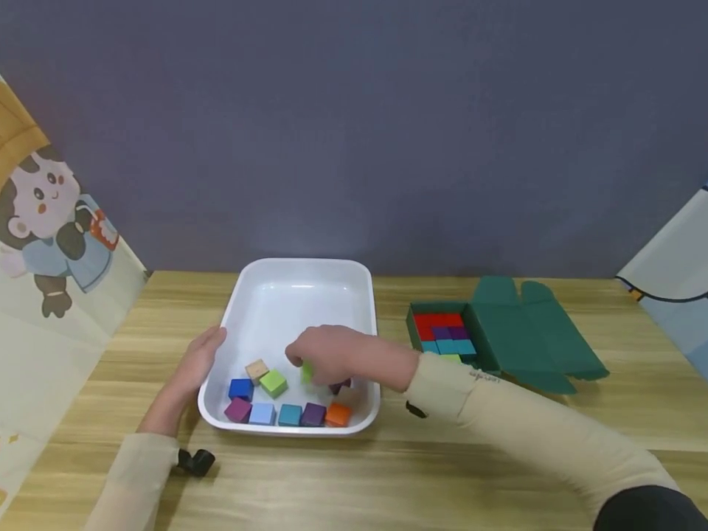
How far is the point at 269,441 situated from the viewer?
0.478 metres

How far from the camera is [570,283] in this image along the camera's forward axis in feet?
2.526

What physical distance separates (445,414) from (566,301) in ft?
1.733

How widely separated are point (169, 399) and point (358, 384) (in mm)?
274

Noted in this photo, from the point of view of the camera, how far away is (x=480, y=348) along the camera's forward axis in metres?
0.574

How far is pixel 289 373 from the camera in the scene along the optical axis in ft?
1.818

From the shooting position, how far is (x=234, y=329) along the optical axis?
1.874 ft

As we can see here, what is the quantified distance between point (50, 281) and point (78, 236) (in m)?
0.099

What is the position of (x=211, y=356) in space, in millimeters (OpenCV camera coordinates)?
(-209, 149, 488)

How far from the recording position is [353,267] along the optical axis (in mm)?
646

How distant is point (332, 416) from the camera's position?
0.492m

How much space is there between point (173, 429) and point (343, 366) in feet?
0.815

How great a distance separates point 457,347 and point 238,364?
1.195 feet

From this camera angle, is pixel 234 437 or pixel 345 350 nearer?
pixel 345 350

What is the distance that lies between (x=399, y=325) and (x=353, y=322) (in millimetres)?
116

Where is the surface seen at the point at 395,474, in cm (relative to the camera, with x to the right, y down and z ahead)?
(5.4, 30.4, 45.7)

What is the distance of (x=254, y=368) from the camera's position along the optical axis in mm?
531

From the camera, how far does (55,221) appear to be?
0.468 m

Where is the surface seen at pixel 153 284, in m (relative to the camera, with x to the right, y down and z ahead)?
(-0.426, 0.045, 0.700)

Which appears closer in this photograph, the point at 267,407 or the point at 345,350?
the point at 345,350
